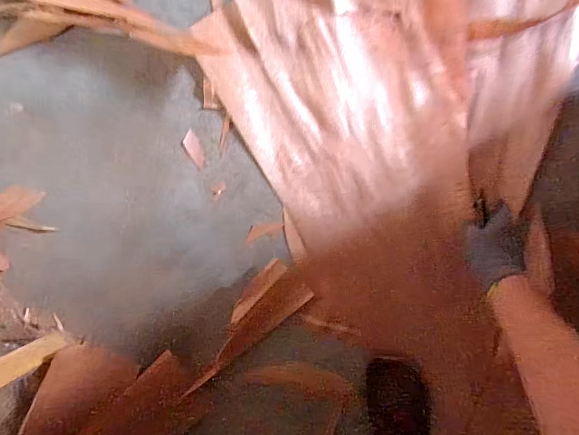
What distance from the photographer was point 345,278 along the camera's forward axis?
59.3cm

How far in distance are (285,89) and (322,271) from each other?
11.66 inches

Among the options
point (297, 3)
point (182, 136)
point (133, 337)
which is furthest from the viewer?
point (133, 337)

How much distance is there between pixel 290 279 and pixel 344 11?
0.41 metres

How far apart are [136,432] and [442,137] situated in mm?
731

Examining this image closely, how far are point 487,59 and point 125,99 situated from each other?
1.834 feet

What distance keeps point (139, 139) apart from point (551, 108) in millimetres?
639

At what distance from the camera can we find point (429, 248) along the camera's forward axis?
1.808 feet

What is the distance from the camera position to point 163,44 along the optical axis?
1.825 ft

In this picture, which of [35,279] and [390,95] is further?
[35,279]

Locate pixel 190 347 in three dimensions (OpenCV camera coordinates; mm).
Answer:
(-179, 235, 653)

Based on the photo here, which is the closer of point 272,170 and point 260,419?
point 272,170

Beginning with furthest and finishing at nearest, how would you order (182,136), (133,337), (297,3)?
(133,337) > (182,136) > (297,3)

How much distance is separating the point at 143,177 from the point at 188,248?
142 mm

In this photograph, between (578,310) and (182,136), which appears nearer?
(182,136)

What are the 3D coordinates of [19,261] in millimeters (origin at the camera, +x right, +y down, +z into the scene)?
(-476, 78, 638)

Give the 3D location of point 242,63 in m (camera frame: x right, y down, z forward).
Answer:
(-0.073, -0.236, 0.555)

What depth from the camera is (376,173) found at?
0.56m

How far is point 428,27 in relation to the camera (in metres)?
0.53

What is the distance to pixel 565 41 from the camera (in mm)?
516

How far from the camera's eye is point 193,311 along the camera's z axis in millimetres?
638

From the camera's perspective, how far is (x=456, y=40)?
527 millimetres

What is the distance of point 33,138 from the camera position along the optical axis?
62.2 cm
